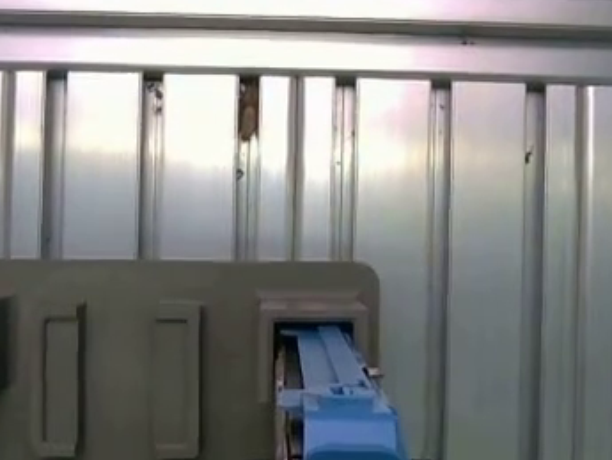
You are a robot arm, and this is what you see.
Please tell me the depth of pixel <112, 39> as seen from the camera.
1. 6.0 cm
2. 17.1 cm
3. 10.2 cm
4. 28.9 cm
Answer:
4
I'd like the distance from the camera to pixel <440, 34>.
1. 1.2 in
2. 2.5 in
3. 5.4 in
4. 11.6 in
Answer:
4
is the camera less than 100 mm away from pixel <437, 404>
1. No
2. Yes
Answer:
1
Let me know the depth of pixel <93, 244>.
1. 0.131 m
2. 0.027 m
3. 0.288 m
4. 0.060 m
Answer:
3
